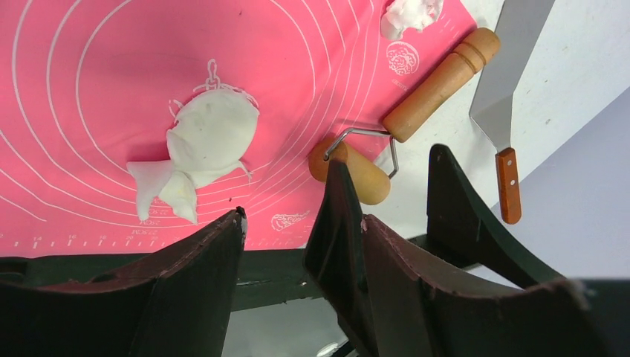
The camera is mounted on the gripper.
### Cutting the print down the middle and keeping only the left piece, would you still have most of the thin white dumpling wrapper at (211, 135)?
yes

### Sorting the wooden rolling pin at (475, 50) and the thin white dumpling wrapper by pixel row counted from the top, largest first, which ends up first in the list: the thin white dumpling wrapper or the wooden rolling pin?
the thin white dumpling wrapper

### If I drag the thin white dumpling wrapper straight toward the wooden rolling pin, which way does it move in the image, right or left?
right

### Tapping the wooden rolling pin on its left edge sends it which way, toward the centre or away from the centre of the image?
away from the centre

